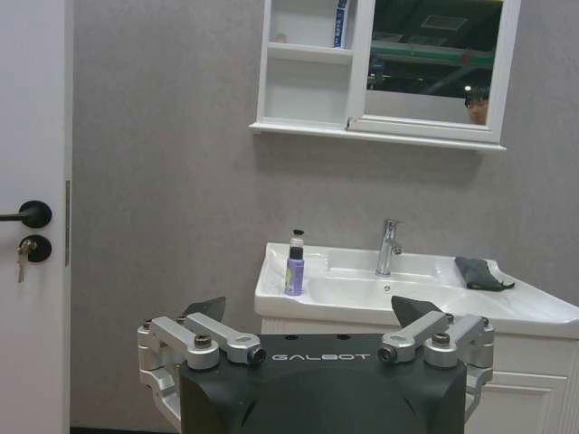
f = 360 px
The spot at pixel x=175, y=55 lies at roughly 1.14 metres from the camera.
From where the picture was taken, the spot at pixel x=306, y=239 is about 1.22 metres away.
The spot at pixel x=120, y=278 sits 1.23 metres from the camera.
